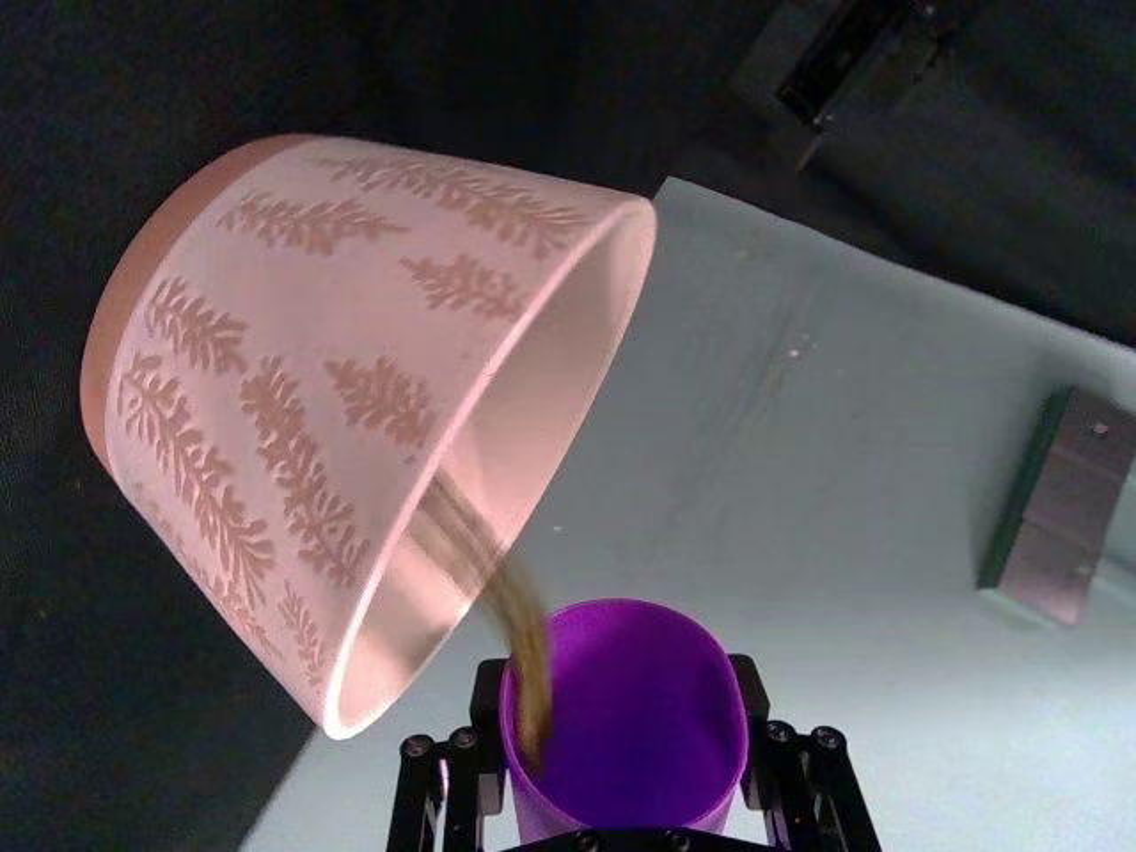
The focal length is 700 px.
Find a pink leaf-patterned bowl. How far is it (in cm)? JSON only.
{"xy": [267, 407], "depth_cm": 10.7}
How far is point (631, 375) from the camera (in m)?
0.812
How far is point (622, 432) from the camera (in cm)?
79.2
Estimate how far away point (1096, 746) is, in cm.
70.2
